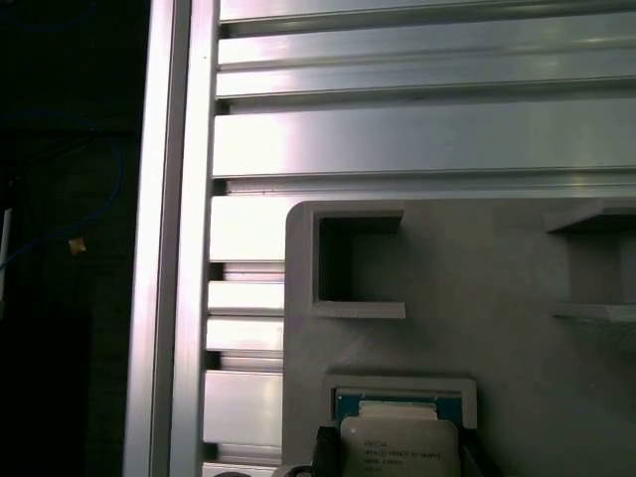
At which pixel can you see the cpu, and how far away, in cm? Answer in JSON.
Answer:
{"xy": [397, 448], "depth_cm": 12.7}

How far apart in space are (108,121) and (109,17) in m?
0.32

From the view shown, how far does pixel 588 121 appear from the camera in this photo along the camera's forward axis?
0.17 metres

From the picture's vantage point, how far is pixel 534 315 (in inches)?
6.43

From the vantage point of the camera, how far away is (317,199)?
17.9 cm

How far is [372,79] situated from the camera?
177 millimetres

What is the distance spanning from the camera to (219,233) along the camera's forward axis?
178 mm

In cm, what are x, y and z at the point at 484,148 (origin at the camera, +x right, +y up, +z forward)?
(7.2, 4.2, 17.1)

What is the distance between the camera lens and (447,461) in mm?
128

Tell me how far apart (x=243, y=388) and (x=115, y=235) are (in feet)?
3.56

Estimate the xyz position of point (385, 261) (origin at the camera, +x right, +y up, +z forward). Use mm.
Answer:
(28, -7, 166)

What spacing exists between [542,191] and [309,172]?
0.336ft

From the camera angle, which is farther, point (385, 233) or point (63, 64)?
point (63, 64)

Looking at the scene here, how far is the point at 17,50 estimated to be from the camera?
1.17 meters

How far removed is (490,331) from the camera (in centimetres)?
16.3

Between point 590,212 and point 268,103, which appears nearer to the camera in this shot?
point 590,212

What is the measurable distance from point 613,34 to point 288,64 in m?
0.14

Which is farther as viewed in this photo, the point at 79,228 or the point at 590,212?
the point at 79,228
